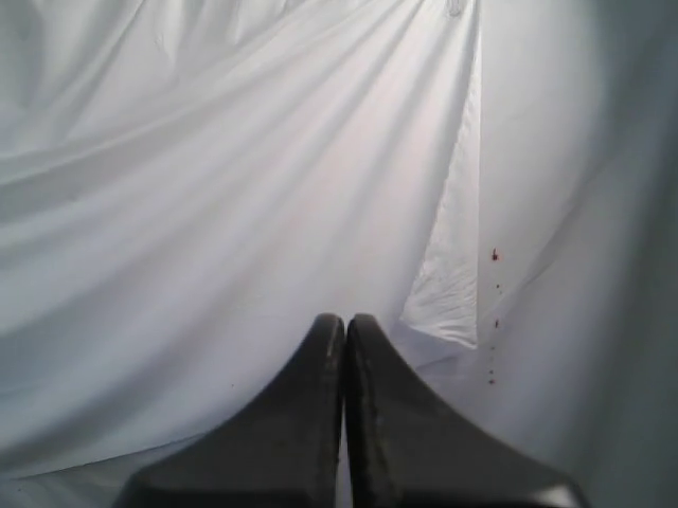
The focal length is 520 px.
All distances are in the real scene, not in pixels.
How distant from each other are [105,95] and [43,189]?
0.24 metres

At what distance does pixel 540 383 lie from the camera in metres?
1.04

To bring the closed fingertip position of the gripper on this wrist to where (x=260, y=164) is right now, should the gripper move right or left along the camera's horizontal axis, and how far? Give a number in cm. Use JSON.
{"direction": "left", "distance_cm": 16.1}

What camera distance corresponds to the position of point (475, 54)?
101.2cm

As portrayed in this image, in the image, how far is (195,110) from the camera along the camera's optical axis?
1.07 meters

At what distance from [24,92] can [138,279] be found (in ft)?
1.50

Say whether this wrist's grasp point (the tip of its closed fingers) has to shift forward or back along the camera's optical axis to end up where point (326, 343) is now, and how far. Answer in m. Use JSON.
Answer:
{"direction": "back", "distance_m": 0.021}

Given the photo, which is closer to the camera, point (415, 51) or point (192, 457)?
point (192, 457)

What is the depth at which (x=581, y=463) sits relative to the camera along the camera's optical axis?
1.03 m

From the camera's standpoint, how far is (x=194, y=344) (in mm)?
1093

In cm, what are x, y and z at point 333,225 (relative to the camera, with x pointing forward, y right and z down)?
(105.9, -1.0, -1.4)

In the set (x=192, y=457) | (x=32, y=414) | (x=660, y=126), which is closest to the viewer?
(x=192, y=457)

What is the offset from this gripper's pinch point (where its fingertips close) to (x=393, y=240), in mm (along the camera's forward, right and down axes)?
(925, 110, -18)

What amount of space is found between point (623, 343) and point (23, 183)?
1.25 meters

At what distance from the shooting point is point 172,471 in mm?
56

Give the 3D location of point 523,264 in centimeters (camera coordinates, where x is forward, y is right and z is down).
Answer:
(103.7, 36.7, 6.1)

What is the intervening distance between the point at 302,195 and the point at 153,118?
346 mm

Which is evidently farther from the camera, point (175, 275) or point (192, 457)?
point (175, 275)

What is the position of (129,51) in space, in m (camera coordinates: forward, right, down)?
(1.084, -0.429, -0.375)

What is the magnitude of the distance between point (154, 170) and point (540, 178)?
2.562ft

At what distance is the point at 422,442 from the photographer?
6.5 centimetres

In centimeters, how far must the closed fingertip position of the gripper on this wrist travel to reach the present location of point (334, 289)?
94.5

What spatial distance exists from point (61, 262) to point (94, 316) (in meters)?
0.13

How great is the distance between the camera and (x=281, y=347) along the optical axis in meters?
1.08

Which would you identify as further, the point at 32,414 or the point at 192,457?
the point at 32,414

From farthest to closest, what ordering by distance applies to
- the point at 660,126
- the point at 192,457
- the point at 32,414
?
the point at 32,414
the point at 660,126
the point at 192,457

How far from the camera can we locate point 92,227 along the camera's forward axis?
1104 millimetres
